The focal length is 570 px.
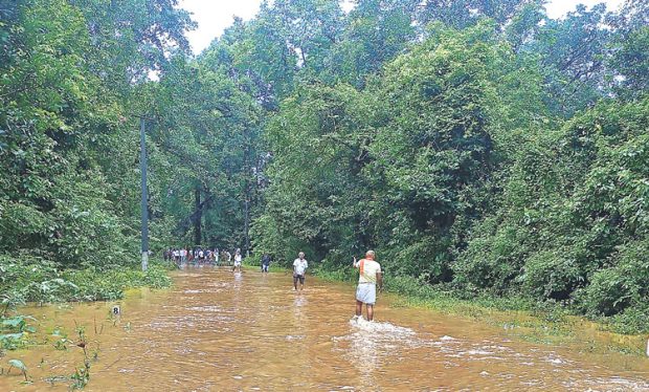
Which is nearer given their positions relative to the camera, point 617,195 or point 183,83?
point 617,195

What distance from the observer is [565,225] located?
15.7 metres

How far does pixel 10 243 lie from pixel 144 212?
310 inches

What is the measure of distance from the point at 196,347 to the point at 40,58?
908cm

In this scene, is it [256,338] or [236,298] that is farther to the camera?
[236,298]

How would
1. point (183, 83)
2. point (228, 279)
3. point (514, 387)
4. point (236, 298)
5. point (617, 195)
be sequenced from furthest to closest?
point (183, 83) > point (228, 279) > point (236, 298) > point (617, 195) > point (514, 387)

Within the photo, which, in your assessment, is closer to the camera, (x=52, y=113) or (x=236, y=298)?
(x=52, y=113)

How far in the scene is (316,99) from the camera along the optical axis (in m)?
26.4

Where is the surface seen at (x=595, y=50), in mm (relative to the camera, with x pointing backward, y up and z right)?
(-37062, 9376, 17499)

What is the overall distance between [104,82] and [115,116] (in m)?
5.72

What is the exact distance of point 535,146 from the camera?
17906mm

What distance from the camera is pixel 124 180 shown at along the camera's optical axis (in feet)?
95.2

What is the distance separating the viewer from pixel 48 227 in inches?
690

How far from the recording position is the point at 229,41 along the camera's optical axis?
60.5 meters

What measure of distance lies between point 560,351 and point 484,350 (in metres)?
1.28

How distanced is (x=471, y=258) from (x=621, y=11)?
2129 cm

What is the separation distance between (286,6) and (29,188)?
32.6m

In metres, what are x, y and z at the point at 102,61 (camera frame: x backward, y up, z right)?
(-28.06, 6.59, -10.89)

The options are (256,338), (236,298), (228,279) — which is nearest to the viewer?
(256,338)

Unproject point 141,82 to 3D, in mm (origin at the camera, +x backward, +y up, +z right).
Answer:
(-34344, 6806, -10946)

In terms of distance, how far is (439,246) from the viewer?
20938mm

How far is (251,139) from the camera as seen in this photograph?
2126 inches

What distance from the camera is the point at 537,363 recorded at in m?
8.51
